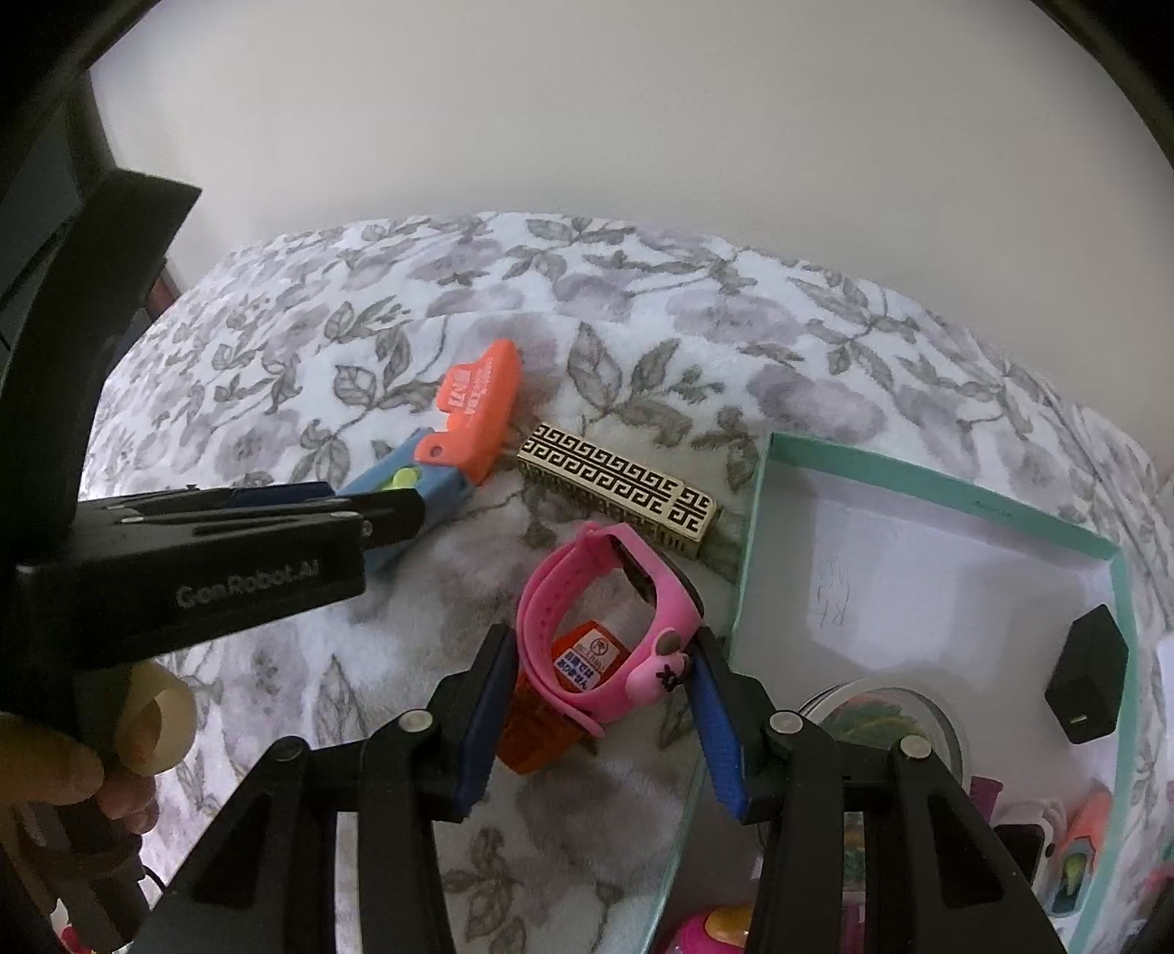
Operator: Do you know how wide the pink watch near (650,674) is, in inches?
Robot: The span of the pink watch near (650,674) from edge to edge is 1.9 inches.
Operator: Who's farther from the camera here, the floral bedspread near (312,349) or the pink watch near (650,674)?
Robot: Of the floral bedspread near (312,349) and the pink watch near (650,674), the one with the larger depth is the floral bedspread.
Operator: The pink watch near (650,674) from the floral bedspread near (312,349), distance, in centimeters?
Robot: As the crow flies, the pink watch near (650,674) to the floral bedspread near (312,349) is 30.5 centimeters.
